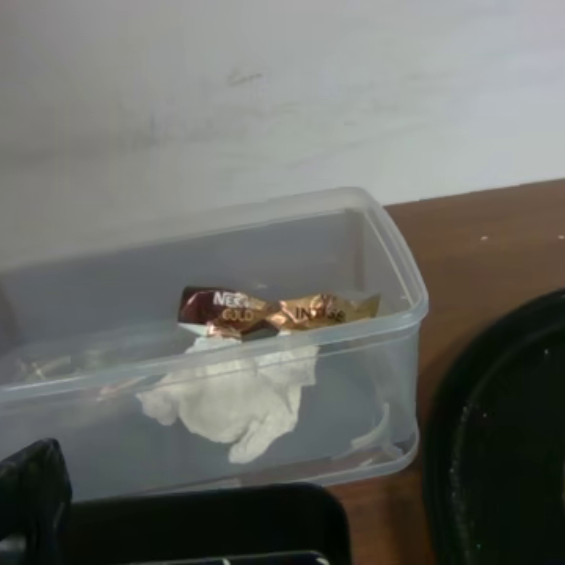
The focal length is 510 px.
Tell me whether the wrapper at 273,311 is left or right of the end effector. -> Left
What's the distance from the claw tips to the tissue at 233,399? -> Approx. 174 mm
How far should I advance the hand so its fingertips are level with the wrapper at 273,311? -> Approx. 276 mm
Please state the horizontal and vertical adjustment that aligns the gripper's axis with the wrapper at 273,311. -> 36 mm to the left; 122 mm down
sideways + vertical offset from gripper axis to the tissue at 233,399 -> 44 mm to the left; 97 mm down
